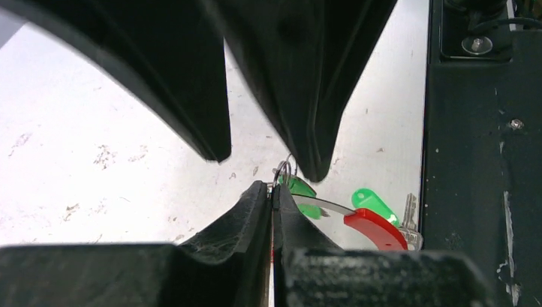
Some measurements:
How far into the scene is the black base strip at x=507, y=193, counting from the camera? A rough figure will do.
about 0.26 meters

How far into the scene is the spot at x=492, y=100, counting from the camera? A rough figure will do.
about 0.31 meters

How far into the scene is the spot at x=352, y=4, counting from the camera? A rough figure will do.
about 0.09 meters

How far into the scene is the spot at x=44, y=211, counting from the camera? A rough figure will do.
about 0.37 meters

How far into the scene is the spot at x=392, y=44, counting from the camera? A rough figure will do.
about 0.38 meters

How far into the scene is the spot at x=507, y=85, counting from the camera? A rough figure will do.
about 0.32 meters

